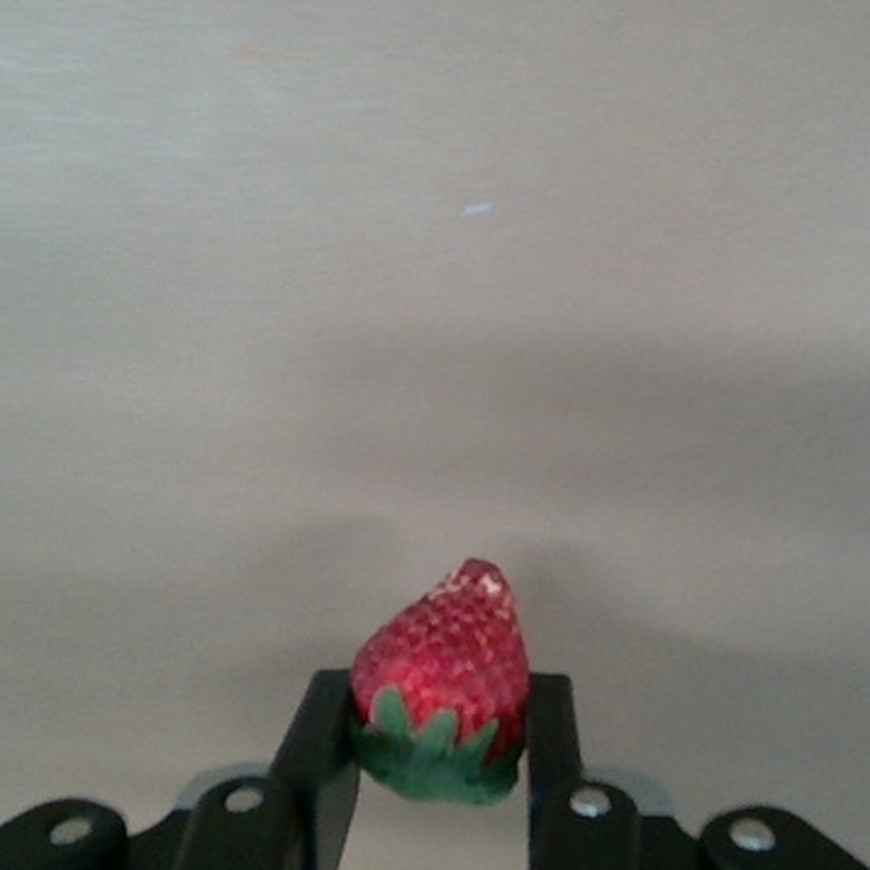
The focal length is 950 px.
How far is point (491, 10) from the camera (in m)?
0.182
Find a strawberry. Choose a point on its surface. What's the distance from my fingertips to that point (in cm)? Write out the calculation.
Where the fingertips would meet: pixel (446, 729), depth ≈ 16.4 cm
Strawberry: pixel (439, 681), depth ≈ 13.6 cm
Ahead = object depth − fingertip depth = 13.6 − 16.4 = -2.8 cm
Right of the fingertips ≈ 0.1 cm
Down from the fingertips ≈ -1.7 cm
Total distance = √(ahead² + right² + down²) = √((-2.8)² + 0.1² + (-1.7)²) = 3.3 cm
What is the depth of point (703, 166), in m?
0.187
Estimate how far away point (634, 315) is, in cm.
19.1
